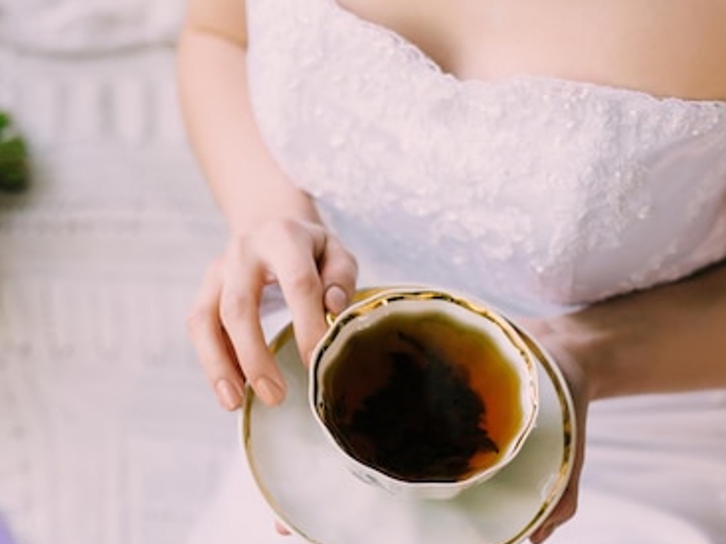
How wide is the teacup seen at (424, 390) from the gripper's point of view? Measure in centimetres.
Approximately 10.0 cm.

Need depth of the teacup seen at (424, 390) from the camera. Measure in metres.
Approximately 0.730 m.

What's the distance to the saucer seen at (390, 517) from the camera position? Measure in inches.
Approximately 29.2 in.

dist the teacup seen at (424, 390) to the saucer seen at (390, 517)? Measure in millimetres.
Approximately 58 mm.

